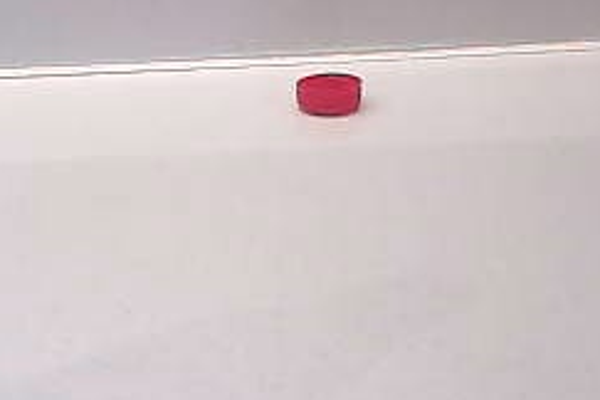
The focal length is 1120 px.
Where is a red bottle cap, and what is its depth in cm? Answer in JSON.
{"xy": [319, 92], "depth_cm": 56.5}
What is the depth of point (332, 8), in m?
0.633
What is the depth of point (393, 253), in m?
0.420
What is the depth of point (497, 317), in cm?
37.2
